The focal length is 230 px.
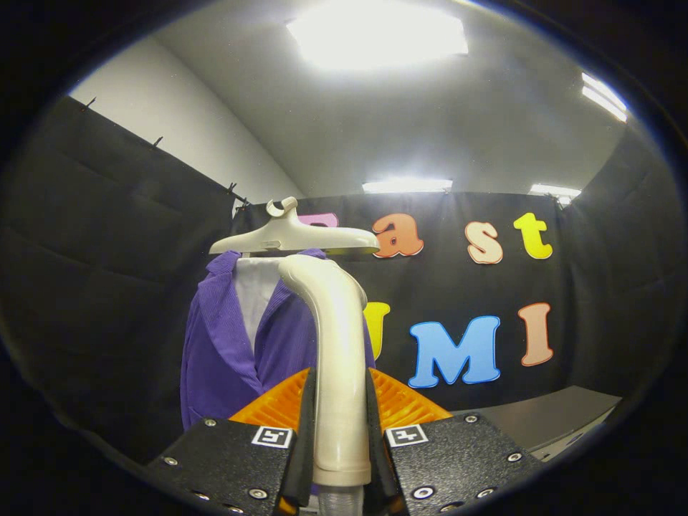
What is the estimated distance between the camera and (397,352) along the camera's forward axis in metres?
0.770

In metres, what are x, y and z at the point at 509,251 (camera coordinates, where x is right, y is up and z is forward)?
(0.712, 0.042, 0.828)

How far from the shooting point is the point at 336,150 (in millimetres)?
2381

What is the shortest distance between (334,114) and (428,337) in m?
2.196

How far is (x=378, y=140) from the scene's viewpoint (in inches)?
85.14

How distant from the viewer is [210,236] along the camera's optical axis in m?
1.055

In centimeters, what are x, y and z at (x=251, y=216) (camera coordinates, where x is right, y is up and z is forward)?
(-49.2, 25.8, 117.8)

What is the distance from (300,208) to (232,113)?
1.683 metres

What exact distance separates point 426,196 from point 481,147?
170.9cm

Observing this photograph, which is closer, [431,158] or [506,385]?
[506,385]

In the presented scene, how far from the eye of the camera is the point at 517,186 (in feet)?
7.703

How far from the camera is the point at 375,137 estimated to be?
2.115 m

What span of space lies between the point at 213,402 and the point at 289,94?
2.349m

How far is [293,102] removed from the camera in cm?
166.4

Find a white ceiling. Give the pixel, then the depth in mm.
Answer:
(446, 129), 1816 mm

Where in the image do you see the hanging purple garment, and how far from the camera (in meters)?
[223, 351], 0.297 meters

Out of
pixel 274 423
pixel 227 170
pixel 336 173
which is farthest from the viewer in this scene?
pixel 336 173

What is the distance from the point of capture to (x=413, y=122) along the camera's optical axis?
1831mm

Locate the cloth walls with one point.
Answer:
[102, 265]

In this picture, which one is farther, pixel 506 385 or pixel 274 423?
pixel 506 385
